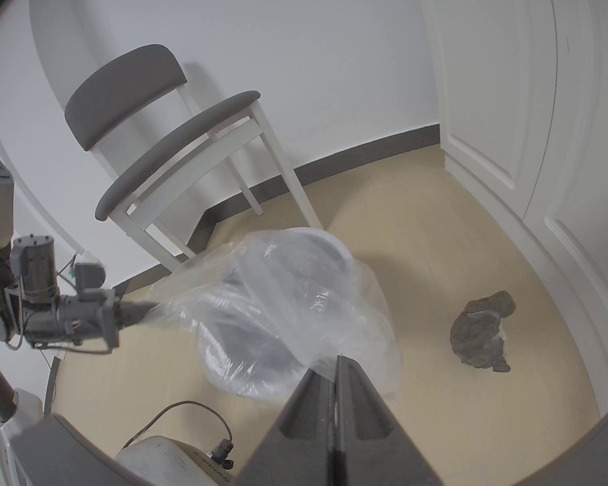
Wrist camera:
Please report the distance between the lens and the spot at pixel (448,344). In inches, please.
11.7 inches.
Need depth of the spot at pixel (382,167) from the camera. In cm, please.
77.8 centimetres.
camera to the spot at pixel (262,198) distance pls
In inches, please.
37.8 inches.
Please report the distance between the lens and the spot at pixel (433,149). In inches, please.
28.7 inches.
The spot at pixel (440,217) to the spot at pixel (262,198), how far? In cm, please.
75.2 centimetres.
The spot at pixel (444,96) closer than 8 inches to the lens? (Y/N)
N.
